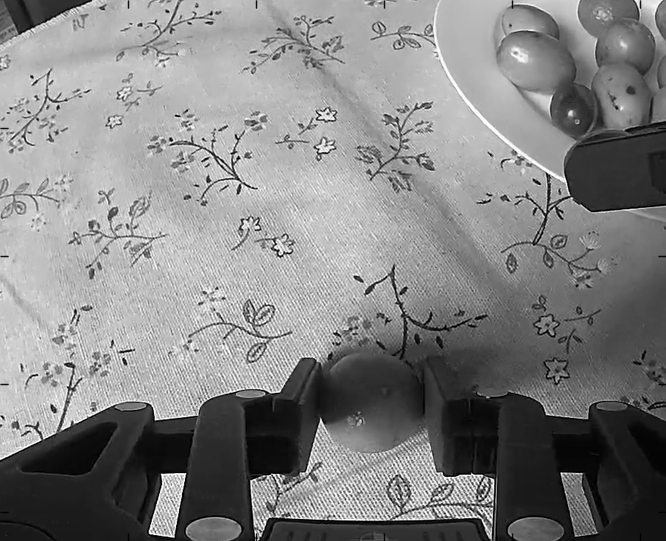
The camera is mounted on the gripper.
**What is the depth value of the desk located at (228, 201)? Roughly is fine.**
About 212 mm.

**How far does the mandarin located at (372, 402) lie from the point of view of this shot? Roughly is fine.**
About 140 mm.

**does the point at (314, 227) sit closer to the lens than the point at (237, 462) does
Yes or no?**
No.

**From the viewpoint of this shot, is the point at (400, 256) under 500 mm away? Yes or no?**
Yes.

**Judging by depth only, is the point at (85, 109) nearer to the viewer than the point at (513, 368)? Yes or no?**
No.

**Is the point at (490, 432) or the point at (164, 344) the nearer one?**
The point at (490, 432).

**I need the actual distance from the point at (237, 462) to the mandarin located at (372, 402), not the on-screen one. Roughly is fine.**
About 65 mm.

